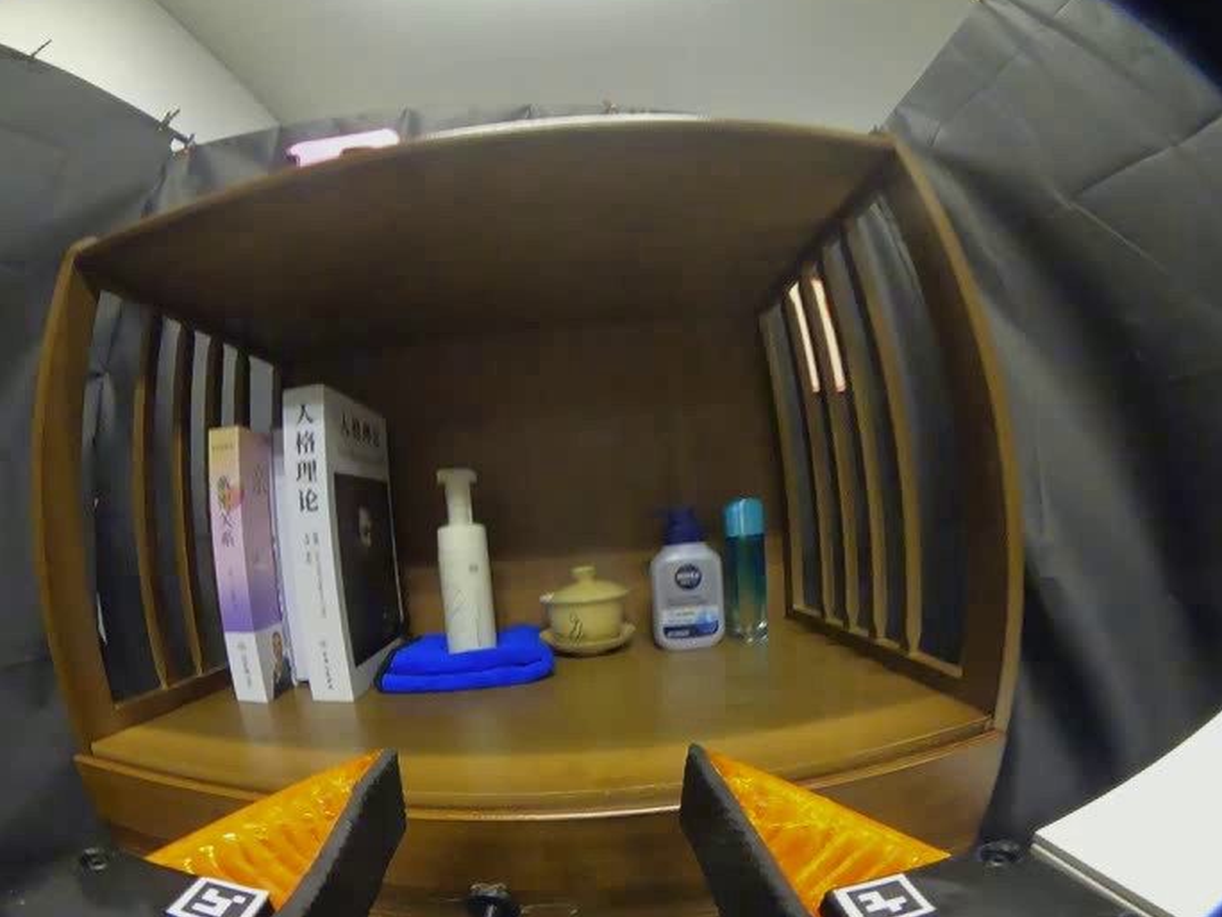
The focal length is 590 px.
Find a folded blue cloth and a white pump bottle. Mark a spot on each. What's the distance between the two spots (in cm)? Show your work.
Folded blue cloth: pixel (468, 660), depth ≈ 43.1 cm
White pump bottle: pixel (465, 567), depth ≈ 49.0 cm
Difference across the image ≈ 7.8 cm
Depth difference = 49.0 - 43.1 = 5.9 cm
Straight-line distance = √(difference across the image² + depth difference²) = √(7.8² + 5.9²) = 9.8 cm
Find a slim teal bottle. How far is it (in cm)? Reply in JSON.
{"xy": [745, 567], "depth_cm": 49.8}
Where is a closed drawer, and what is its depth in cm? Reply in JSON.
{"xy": [540, 889], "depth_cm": 23.7}
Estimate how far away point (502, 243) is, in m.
0.392
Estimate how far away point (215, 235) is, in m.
0.299
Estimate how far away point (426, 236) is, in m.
0.365
